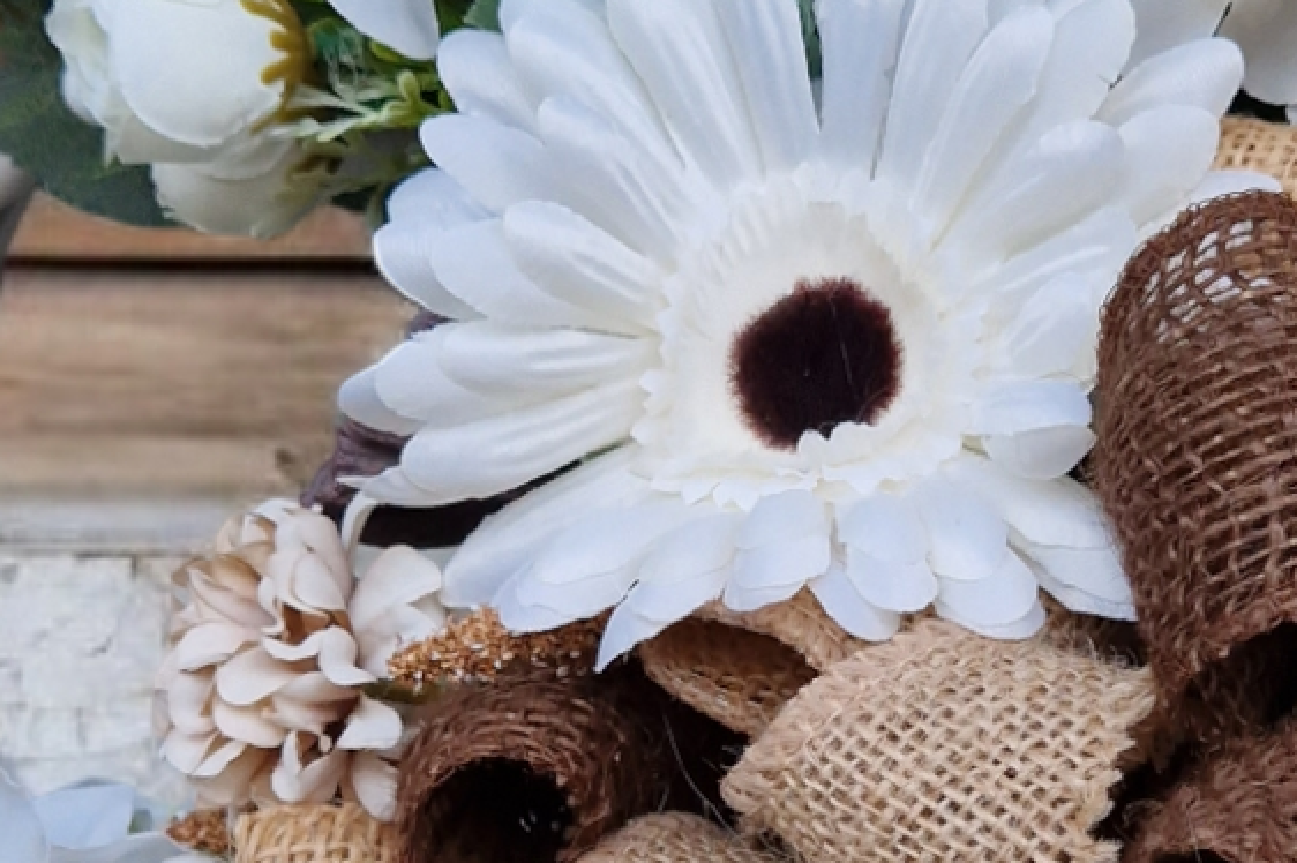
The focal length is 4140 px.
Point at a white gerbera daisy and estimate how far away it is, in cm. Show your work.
Position in the image: (778, 282)
Endpoints: (388, 478), (1233, 68)
Apparent size = sqrt((1233 - 388)**2 + (478 - 68)**2) = 939 px
Actual size ~ 10.6 cm
Depth = focal length * actual size / apparent size = 4140 * 10.6 / 939 = 46.7 cm
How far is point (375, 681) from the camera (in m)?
0.49
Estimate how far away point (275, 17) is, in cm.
51.5
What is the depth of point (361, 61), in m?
0.52
